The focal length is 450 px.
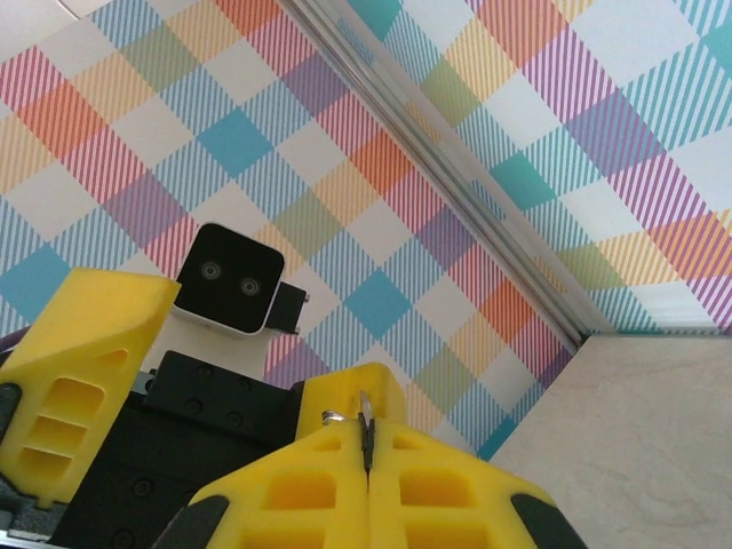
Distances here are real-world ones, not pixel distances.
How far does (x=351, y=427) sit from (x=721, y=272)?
2.068 feet

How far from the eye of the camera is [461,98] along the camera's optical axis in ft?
2.202

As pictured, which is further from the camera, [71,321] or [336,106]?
[336,106]

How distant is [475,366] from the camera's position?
2.588 ft

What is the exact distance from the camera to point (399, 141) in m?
0.800

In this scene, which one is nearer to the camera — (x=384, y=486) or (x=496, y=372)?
(x=384, y=486)

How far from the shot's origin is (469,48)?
59.7 cm

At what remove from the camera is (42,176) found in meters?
0.644

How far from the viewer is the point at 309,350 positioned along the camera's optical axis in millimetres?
711

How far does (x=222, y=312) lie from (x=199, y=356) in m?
0.022

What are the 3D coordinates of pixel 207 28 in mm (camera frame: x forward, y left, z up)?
(738, 253, 411)

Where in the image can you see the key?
[364,410]

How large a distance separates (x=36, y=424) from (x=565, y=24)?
1.871ft

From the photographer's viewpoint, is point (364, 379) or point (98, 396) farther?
point (364, 379)

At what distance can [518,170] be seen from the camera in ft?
2.241

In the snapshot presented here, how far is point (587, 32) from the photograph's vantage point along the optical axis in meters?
0.469

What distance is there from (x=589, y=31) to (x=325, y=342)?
532 mm

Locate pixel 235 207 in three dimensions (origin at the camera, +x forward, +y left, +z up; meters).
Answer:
(0.709, 0.198, 0.108)
